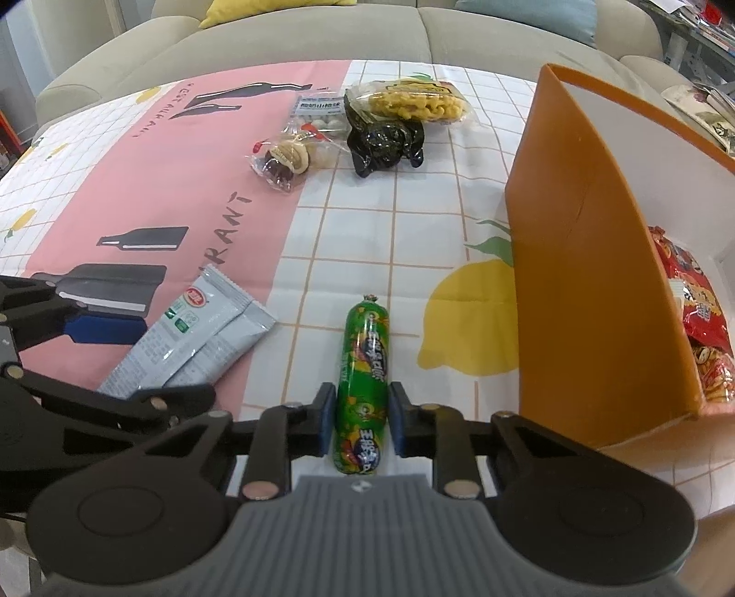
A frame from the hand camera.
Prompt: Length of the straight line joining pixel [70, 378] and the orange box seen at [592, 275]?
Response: About 11.9 inches, straight-line.

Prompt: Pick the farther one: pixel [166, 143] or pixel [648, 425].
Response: Pixel [166, 143], I'd say.

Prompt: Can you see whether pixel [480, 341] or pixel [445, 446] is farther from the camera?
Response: Pixel [480, 341] is deeper.

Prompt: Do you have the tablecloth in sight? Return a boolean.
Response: True

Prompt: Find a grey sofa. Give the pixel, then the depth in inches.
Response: [294, 41], 19.0 inches

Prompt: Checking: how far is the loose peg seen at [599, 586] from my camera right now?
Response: I can't tell, because I don't see any loose peg.

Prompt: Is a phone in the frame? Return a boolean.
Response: False

